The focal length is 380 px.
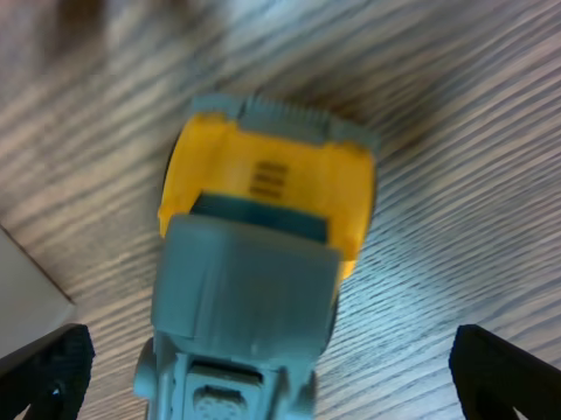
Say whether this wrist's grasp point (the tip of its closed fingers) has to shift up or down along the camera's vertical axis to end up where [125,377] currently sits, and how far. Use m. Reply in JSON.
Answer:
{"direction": "down", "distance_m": 0.049}

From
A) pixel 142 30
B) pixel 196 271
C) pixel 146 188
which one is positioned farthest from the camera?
pixel 146 188

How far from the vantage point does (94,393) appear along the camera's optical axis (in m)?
0.191

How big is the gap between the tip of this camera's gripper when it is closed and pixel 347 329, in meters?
0.079

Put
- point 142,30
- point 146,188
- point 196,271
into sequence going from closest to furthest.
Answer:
point 196,271 → point 142,30 → point 146,188

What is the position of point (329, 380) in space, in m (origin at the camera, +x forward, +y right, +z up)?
(0.176, 0.022, -0.079)

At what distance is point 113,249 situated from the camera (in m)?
0.157

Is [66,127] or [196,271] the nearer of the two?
[196,271]

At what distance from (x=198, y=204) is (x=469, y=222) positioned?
0.338ft

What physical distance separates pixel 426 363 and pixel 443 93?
0.377 feet

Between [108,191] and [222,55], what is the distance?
2.74 inches

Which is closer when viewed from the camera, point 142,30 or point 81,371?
point 81,371

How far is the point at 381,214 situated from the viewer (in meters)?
0.144

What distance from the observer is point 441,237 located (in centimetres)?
14.6

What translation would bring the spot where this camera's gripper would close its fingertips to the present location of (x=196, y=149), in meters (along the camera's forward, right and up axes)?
(0.003, -0.018, 0.050)

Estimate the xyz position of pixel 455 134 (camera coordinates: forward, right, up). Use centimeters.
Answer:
(13.1, 6.0, 2.6)

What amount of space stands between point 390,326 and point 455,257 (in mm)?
40

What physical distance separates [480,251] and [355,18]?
97 millimetres

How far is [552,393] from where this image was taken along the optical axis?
64 millimetres

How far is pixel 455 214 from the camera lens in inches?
5.59

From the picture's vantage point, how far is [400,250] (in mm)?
149

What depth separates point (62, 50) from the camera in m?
0.128

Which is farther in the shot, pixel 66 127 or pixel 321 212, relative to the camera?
pixel 66 127

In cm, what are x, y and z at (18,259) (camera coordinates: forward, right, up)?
(15.8, -11.4, -2.1)

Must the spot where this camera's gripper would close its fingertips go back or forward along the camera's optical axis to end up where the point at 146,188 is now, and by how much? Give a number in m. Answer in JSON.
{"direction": "forward", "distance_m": 0.051}

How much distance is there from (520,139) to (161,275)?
0.406ft

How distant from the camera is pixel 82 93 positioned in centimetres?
13.3
